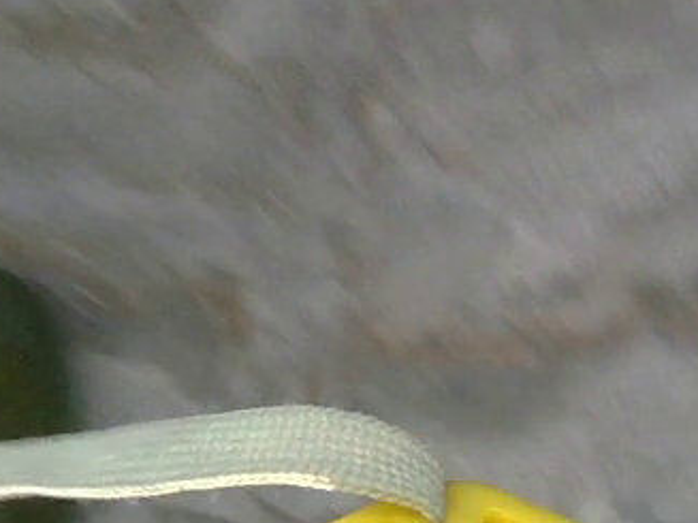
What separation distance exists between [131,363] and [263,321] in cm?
5.5

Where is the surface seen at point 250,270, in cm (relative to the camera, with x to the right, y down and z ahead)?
(-3.7, 0.3, 32.3)

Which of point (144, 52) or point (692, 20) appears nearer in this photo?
point (692, 20)

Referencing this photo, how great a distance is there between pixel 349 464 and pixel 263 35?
0.279 metres

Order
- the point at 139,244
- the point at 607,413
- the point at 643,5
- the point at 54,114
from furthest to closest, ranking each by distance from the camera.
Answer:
the point at 54,114 → the point at 139,244 → the point at 643,5 → the point at 607,413

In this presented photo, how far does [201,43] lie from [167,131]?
3.9 centimetres

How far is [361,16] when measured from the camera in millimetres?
330

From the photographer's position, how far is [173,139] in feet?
1.123

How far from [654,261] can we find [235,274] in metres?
0.155

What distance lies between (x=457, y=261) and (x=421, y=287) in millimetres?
16

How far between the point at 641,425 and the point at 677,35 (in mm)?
142

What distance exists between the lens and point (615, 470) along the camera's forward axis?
0.274 m

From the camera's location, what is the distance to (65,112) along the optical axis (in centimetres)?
35.9

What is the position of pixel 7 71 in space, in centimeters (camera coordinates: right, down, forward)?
(-14.7, -8.3, 37.0)

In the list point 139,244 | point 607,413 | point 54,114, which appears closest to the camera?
point 607,413

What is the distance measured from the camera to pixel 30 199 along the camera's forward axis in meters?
0.355

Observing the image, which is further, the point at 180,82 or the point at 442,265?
the point at 180,82

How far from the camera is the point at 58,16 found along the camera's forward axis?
36.9 cm

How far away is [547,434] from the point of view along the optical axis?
0.282 m

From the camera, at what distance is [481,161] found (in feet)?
1.003

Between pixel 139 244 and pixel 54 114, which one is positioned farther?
pixel 54 114

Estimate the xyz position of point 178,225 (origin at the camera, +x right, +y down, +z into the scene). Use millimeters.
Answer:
(-66, -15, 335)

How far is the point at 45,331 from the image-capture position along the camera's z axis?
331mm
